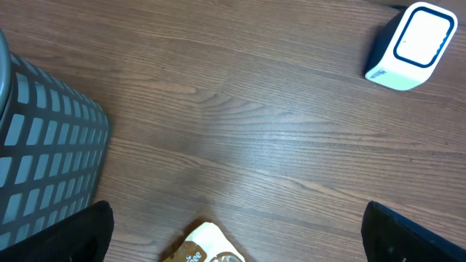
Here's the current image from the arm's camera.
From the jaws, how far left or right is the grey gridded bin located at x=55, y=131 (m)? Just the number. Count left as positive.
+0.188
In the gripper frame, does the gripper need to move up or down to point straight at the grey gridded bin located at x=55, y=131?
down
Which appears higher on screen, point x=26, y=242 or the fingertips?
the fingertips
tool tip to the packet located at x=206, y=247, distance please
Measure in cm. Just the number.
34.6
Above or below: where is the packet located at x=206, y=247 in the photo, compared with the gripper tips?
below
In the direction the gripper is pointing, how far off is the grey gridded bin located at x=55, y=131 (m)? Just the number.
0.150
